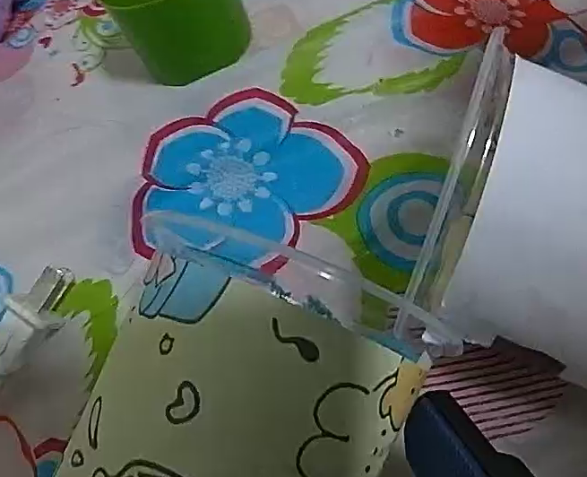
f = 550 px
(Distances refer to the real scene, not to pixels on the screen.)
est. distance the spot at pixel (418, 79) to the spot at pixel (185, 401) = 148 mm
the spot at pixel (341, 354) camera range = 91 mm
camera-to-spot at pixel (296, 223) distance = 176 mm
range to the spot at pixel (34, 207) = 204 mm
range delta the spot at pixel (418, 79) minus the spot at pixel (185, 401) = 104 mm
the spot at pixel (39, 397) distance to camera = 164 mm
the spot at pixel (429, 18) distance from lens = 205 mm
